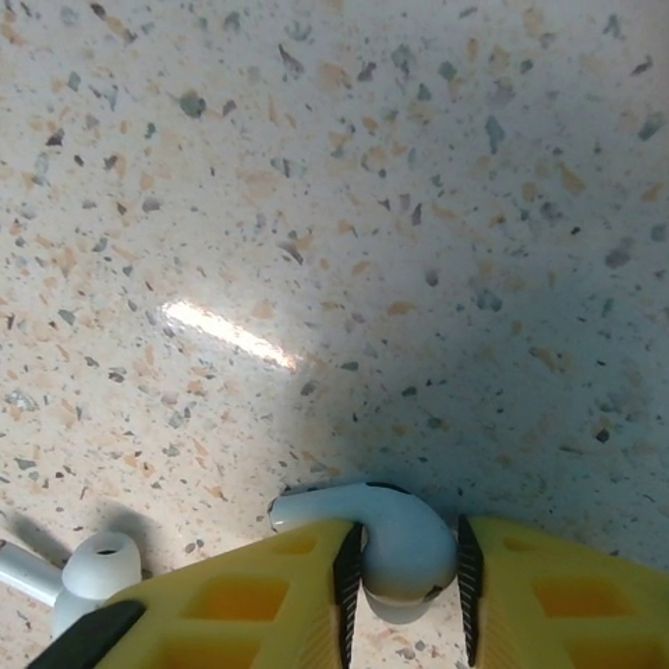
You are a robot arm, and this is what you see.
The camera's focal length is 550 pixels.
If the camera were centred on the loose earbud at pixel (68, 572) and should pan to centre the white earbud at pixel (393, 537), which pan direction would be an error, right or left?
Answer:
Left
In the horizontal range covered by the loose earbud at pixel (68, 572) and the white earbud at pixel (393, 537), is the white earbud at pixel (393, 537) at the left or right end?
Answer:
Right
